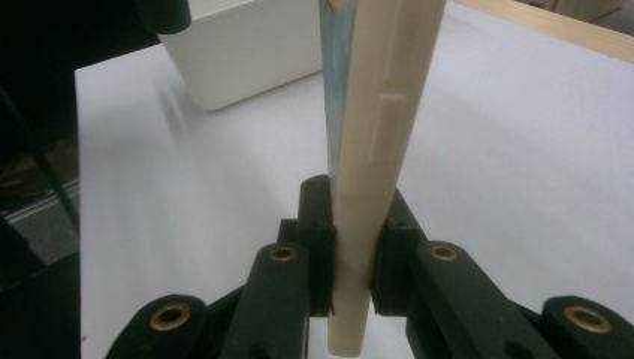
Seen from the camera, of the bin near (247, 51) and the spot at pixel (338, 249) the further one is the bin near (247, 51).
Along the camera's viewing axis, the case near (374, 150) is 7 cm out.
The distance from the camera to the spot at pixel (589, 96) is 29 cm.
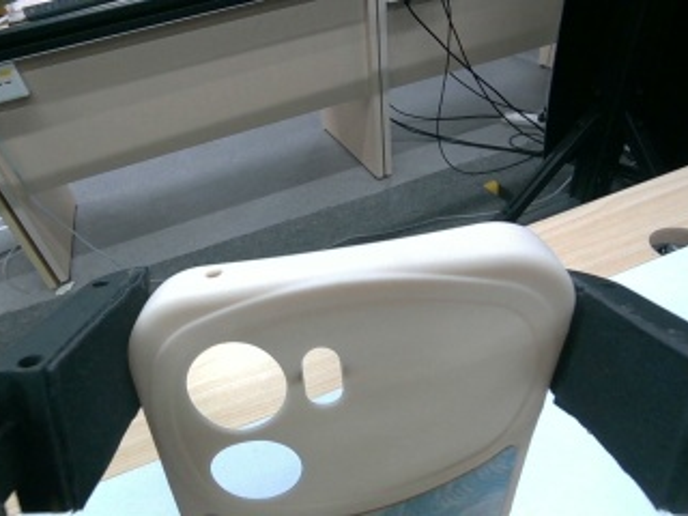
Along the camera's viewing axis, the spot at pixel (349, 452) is 9 cm out.
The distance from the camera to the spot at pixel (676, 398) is 7 cm.
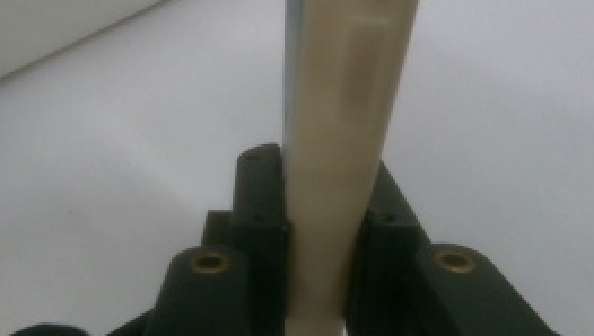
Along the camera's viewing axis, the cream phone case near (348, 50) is 6 cm out.
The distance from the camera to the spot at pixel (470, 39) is 31 cm.
